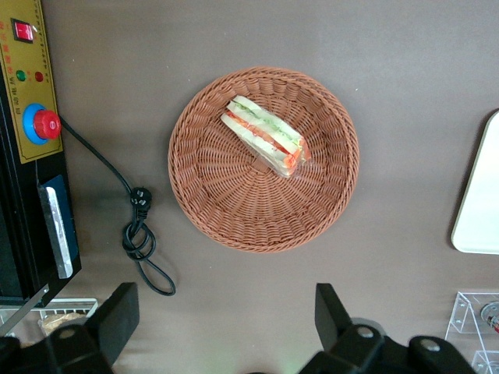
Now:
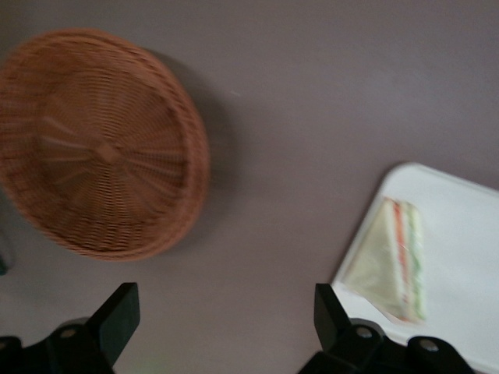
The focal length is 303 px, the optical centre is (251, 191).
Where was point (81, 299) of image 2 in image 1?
[242, 298]
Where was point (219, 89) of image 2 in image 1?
[345, 90]
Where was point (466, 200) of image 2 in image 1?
out of view
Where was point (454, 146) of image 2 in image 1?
out of view
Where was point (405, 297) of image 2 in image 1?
out of view
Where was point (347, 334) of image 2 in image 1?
on the gripper
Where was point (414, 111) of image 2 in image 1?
out of view
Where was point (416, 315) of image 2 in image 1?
out of view
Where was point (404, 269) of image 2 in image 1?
out of view
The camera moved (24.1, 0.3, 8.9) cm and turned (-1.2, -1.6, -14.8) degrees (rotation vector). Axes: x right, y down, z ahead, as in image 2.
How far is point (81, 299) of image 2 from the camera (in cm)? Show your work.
In image 1: (242, 298)
Lens distortion: small
Corrected for the turn = (242, 298) rotated by (1.2, 1.6, 14.8) degrees = (224, 286)
Parallax in x = 224 − 81 = 143 px
Pixels from centre = 224 − 251 = -27 px
Depth = (focal length × move right − pixels from centre × move ahead) / parallax = (303 × 24.1 − (-27) × 8.9) / 143 = (7302.3 − (-240.3)) / 143 = 7542.6 / 143 = 52.7 cm
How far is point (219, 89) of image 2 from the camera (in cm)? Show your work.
In image 1: (345, 90)
Lens distortion: small
Corrected for the turn = (345, 90) rotated by (1.2, 1.6, 14.8) degrees = (379, 111)
Parallax in x = 379 − 219 = 160 px
Pixels from centre = 379 − 251 = 128 px
Depth = (focal length × move right − pixels from centre × move ahead) / parallax = (303 × 24.1 − 128 × 8.9) / 160 = (7302.3 − 1139.2) / 160 = 6163.1 / 160 = 38.5 cm
